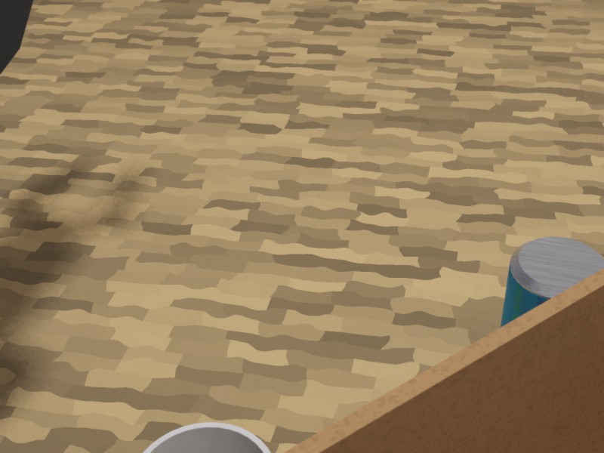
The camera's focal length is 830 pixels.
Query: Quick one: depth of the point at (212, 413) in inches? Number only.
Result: 21.5
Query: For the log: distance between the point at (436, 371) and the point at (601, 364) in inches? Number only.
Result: 4.9
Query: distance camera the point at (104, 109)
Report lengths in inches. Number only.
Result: 34.9
